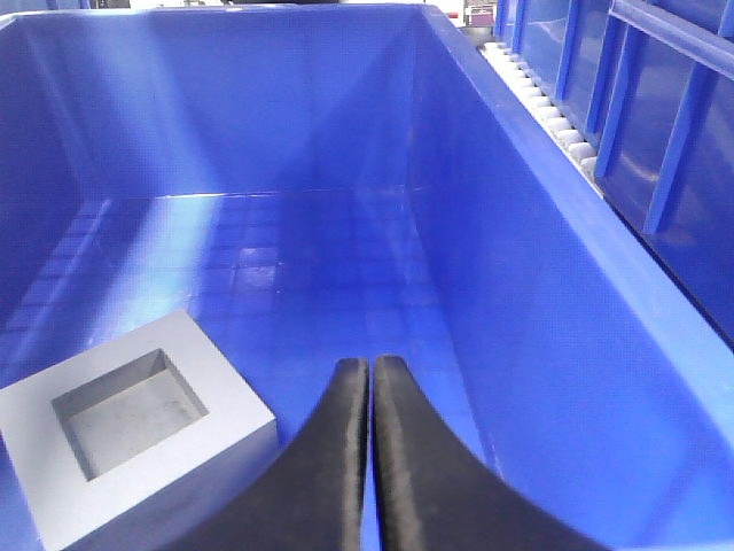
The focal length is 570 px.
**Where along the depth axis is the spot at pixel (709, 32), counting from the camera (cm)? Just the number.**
37.9

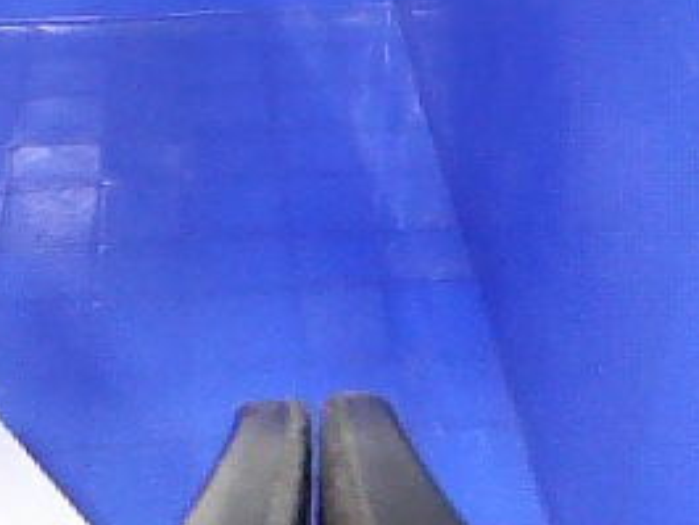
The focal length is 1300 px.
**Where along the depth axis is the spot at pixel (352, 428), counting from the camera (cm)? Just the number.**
11.0

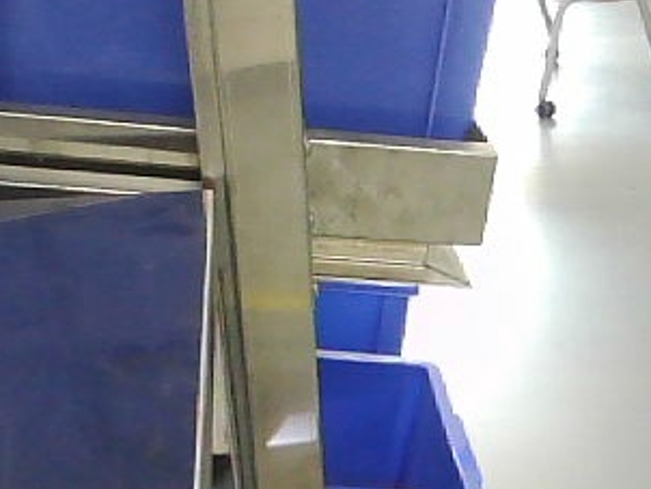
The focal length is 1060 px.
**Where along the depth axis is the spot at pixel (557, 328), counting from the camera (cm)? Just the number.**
203.9

